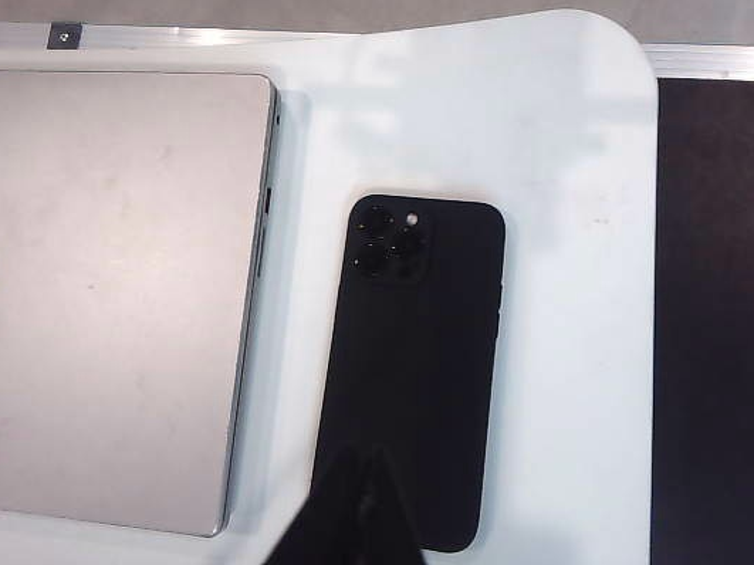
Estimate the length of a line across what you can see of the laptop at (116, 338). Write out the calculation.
Actual size: about 22.7 cm
Endpoints: (113, 523), (121, 73)
Apparent size = sqrt((121 - 113)^2 + (523 - 73)^2) = 450 px
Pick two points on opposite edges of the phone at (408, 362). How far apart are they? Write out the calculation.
Actual size: about 13.5 cm
Endpoints: (397, 484), (425, 198)
Apparent size = sqrt((425 - 397)^2 + (484 - 198)^2) = 287 px
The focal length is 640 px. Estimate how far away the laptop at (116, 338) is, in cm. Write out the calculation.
Depth = focal length * actual size / apparent size = 640 * 22.7 / 450 = 32.3 cm
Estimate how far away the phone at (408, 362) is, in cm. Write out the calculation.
Depth = focal length * actual size / apparent size = 640 * 13.5 / 287 = 30.1 cm
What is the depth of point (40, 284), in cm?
33.4
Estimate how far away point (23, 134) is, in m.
0.35
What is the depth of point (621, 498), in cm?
29.3
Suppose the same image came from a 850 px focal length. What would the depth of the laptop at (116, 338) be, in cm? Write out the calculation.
Depth = focal length * actual size / apparent size = 850 * 22.7 / 450 = 42.9 cm
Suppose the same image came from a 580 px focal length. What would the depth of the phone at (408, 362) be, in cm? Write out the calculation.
Depth = focal length * actual size / apparent size = 580 * 13.5 / 287 = 27.3 cm
